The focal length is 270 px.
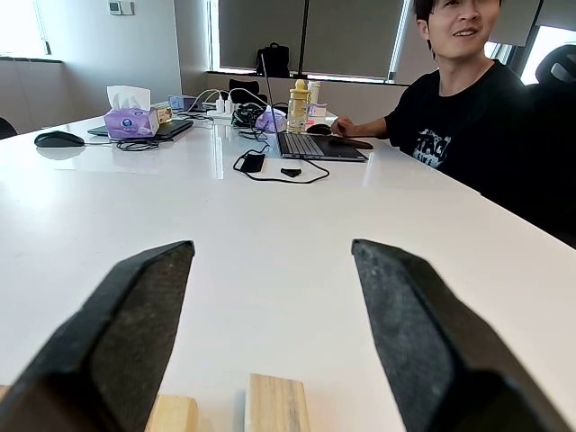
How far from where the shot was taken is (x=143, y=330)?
6.7 cm

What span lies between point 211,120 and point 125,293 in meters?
1.21

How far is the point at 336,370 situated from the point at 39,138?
0.84 m

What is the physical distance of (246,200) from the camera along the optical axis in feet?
1.46

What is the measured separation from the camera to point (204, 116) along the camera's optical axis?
1.20 m

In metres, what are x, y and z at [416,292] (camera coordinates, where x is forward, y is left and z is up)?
(0.063, -0.031, -0.014)

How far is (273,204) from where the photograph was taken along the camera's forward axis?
1.439 feet

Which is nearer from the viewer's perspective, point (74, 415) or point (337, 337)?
point (74, 415)

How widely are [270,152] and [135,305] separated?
716mm

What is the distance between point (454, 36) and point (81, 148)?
96.1cm

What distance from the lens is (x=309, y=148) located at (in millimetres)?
786

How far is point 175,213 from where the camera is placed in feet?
1.28

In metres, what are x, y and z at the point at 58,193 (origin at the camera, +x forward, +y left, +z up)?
(0.421, 0.346, 0.058)

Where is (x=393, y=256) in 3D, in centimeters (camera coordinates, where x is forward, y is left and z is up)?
(7.7, -3.1, -0.7)

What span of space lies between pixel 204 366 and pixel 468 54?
3.009 ft

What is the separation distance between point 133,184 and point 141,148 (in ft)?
0.83

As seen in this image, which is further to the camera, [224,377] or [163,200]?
[163,200]

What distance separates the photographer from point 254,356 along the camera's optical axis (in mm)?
202

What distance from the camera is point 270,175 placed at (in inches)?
22.46

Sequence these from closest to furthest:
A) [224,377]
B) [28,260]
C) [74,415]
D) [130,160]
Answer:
[74,415] < [224,377] < [28,260] < [130,160]

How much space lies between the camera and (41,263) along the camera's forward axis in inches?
10.94

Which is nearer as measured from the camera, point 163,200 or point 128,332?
point 128,332

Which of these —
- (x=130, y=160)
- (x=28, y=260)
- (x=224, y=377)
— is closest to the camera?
(x=224, y=377)
